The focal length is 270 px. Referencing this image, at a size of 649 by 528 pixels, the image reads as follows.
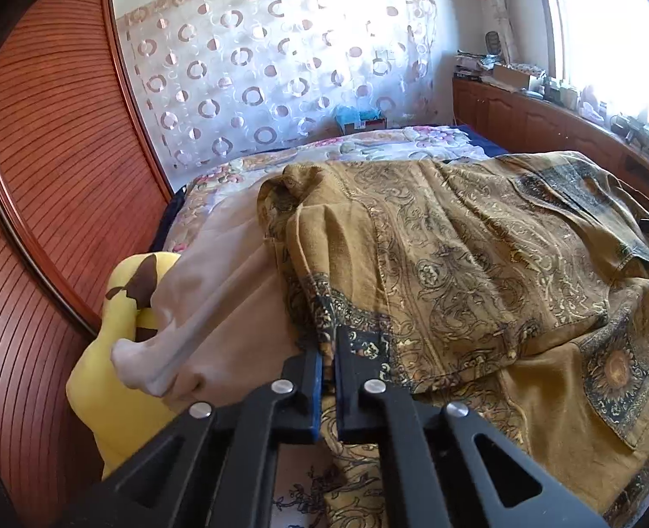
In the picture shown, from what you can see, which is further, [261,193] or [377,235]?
[261,193]

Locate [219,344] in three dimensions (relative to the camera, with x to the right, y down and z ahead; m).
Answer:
(-0.059, 0.045, 0.135)

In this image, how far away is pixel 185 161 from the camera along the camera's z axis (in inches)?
65.96

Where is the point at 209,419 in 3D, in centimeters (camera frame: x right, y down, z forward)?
(-3.3, 4.4, 6.1)

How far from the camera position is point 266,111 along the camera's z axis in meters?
1.581

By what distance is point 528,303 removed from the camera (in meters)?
0.130

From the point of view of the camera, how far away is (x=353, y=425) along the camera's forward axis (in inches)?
2.53

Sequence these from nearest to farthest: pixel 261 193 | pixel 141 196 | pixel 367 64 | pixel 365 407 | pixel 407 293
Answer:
pixel 365 407, pixel 407 293, pixel 261 193, pixel 141 196, pixel 367 64

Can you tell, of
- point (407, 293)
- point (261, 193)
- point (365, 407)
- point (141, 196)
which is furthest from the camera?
point (141, 196)

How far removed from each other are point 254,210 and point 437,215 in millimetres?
150

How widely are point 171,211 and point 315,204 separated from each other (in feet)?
3.131

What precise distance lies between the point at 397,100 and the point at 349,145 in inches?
38.34

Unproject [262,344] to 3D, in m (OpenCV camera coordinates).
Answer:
(-0.033, 0.043, 0.133)

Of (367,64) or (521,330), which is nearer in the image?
(521,330)

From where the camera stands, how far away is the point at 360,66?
1.457 m

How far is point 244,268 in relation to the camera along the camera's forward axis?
16.8 cm

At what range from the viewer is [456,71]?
1.498 m

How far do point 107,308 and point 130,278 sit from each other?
60 millimetres

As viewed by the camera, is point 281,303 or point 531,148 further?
point 531,148

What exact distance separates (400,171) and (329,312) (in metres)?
0.166

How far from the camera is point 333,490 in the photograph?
0.096m

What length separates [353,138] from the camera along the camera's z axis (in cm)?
114.2

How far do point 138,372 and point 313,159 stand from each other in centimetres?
104.3
